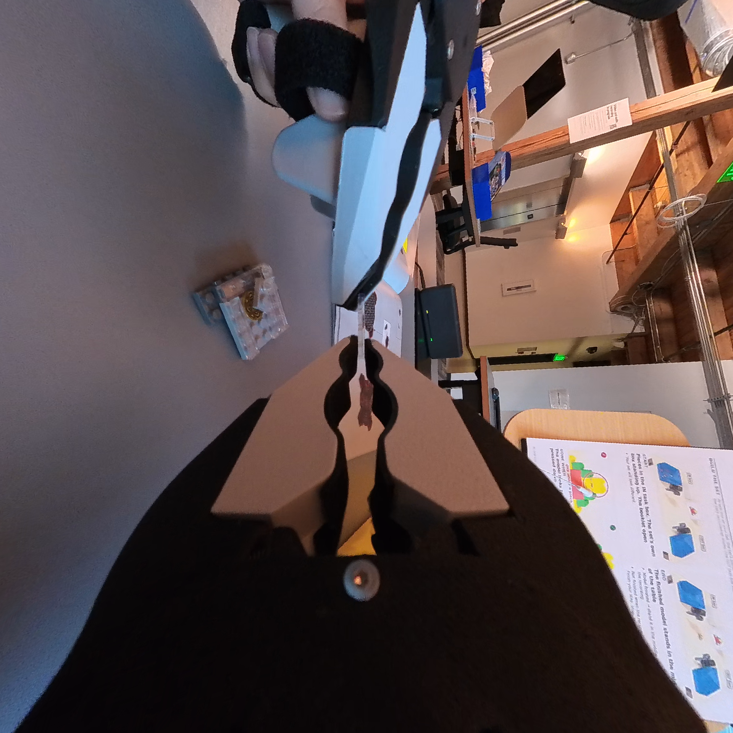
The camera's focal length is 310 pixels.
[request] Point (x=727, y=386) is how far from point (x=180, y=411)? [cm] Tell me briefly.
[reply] Looks like 523 centimeters.
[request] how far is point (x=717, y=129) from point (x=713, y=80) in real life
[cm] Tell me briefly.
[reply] Roughly 171 centimeters.
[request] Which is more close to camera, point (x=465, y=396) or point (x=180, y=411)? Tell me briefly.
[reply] point (x=180, y=411)
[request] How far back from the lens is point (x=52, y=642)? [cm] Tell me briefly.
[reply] 9 centimeters from the camera.
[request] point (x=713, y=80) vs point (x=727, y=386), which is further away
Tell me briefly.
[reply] Point (x=727, y=386), I'd say.
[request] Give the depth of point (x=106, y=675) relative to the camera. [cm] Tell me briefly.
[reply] Maybe 4 centimeters.
